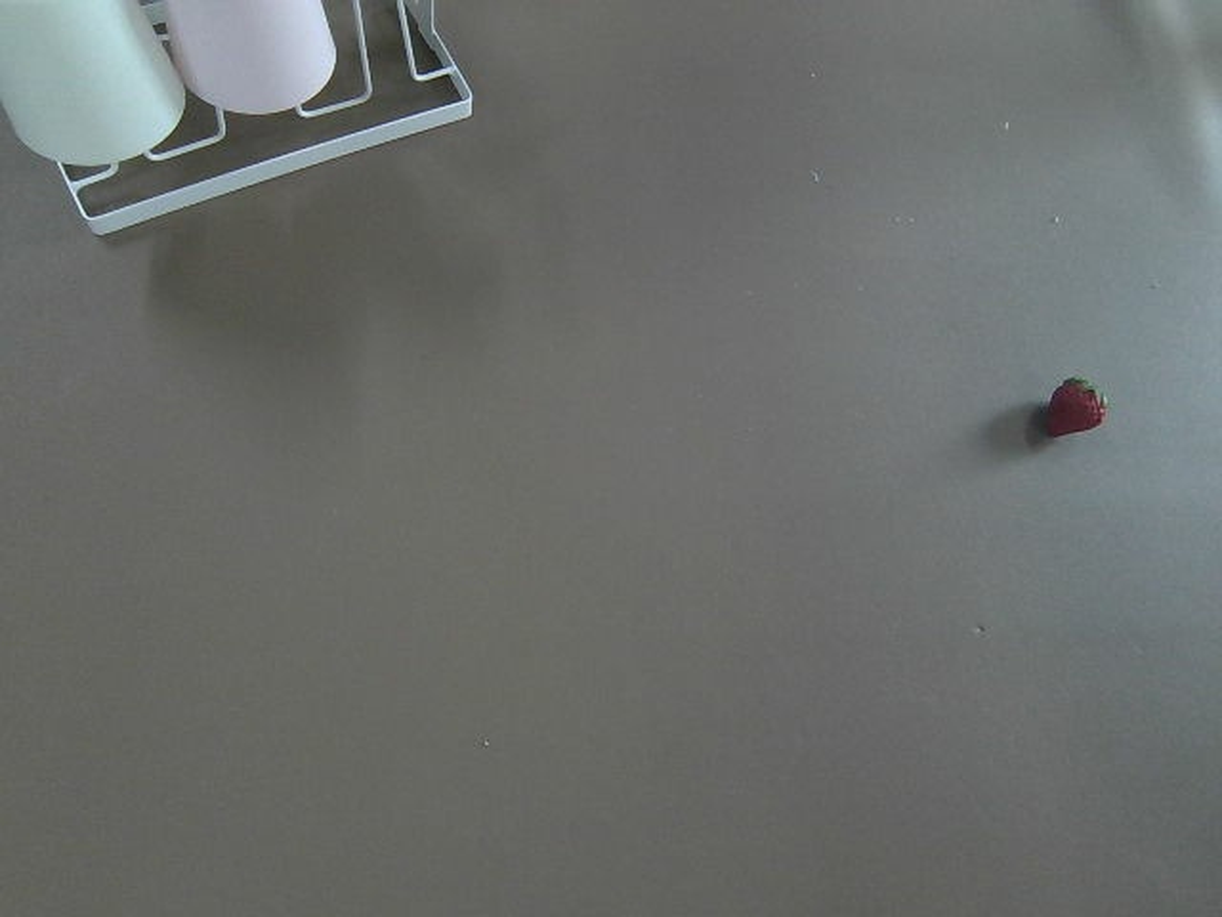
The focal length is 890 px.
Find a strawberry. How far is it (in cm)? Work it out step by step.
Position in the image: (1079, 405)
Opposite edges: (1076, 379), (1076, 430)
Span in pixels = 430 - 379 = 51 px
True span ≈ 3.1 cm
Distance from the camera = focal length × true span / span in pixels = 890 × 3.1 / 51 = 54.1 cm
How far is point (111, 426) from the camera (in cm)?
45.1
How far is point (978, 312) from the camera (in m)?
0.576
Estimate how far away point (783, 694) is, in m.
0.467
